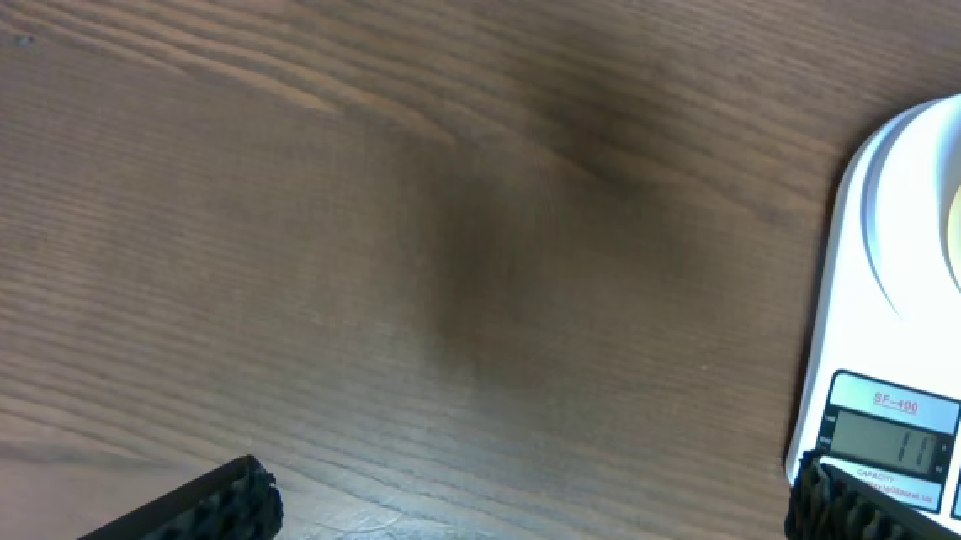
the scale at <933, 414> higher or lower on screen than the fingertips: higher
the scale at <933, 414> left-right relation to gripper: right
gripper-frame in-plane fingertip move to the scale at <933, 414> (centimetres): right: 19, then down: 9
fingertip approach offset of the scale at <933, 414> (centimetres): 14
